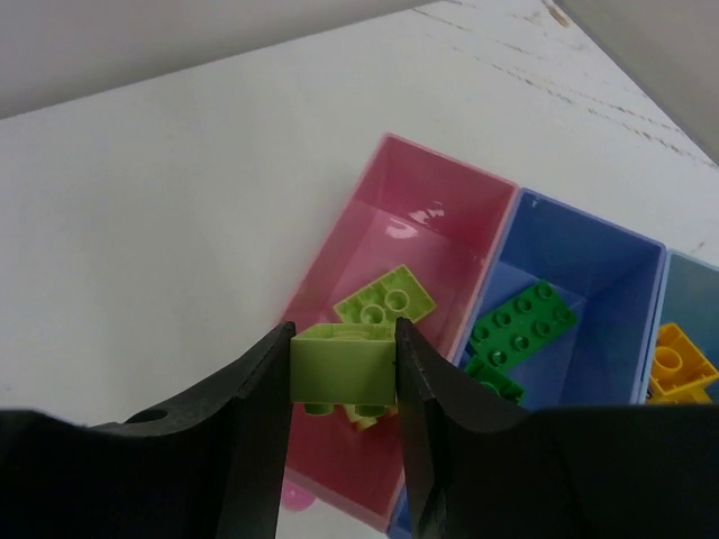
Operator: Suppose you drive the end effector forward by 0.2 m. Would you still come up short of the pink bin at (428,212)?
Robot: No.
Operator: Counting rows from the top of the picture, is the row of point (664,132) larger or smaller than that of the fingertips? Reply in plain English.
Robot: The row number is smaller for point (664,132).
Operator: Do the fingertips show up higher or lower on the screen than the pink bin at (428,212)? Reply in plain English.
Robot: In the image, the fingertips appear lower than the pink bin at (428,212).
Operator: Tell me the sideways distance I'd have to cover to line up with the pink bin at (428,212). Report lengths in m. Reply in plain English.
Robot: The left/right displacement of the pink bin at (428,212) relative to the tool tip is 0.047 m right.
